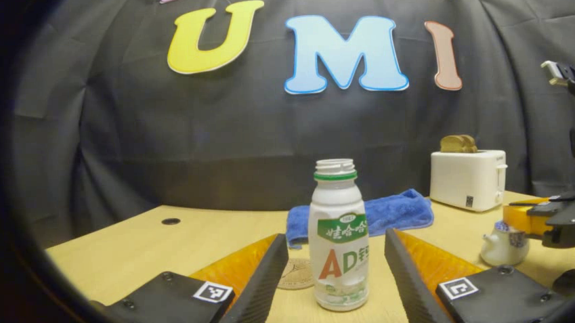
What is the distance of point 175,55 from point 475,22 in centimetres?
121.7

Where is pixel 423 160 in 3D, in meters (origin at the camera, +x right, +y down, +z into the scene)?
(0.403, 0.006, 0.554)

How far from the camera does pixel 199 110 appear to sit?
63.3 centimetres

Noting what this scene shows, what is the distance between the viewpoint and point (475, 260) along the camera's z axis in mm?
202

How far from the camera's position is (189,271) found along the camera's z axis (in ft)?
0.986

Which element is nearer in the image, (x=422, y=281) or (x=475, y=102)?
(x=422, y=281)

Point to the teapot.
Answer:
(503, 244)

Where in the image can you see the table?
(153,239)

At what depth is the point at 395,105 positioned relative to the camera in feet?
1.793

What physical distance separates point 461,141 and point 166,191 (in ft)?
3.127

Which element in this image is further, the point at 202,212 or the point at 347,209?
the point at 202,212

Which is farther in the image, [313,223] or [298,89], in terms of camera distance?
[298,89]

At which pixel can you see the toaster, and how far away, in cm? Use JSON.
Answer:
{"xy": [469, 180], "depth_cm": 39.8}

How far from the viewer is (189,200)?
67.7 cm

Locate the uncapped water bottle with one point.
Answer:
(339, 235)

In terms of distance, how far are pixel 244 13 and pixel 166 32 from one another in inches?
13.89

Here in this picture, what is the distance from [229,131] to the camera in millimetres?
623

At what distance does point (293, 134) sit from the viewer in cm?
59.6

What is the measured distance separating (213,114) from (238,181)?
0.241 metres

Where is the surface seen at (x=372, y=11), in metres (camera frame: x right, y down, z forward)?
(0.255, -0.566, 0.516)

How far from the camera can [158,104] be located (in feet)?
2.149
